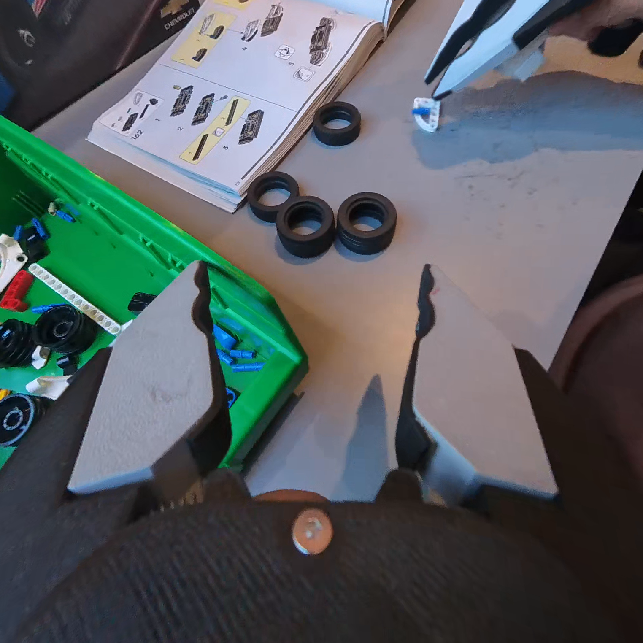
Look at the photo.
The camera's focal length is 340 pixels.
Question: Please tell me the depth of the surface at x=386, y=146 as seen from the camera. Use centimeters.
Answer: 29.0 centimetres

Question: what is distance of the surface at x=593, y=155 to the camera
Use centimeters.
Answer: 27.1 centimetres

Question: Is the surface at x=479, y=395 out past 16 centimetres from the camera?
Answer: nope

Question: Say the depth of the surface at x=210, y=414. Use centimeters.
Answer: 7.3 centimetres

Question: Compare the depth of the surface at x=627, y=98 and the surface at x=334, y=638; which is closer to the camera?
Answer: the surface at x=334, y=638

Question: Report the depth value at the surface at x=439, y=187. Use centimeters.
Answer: 27.1 centimetres

